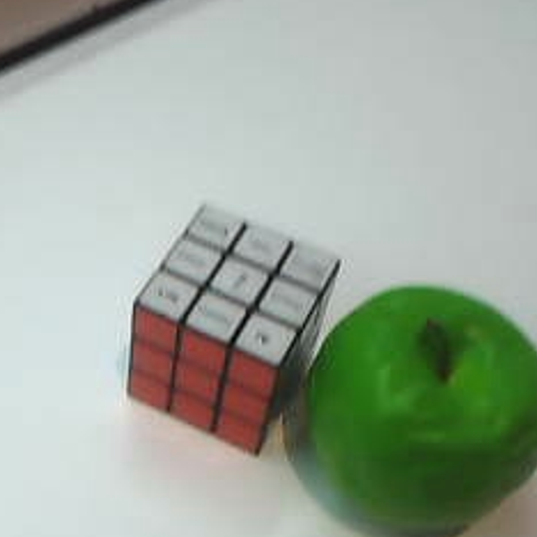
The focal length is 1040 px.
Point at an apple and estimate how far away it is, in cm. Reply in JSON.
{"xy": [430, 400], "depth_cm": 33.0}
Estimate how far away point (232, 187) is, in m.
0.48
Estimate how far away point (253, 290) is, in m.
0.37
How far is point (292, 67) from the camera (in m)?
0.54
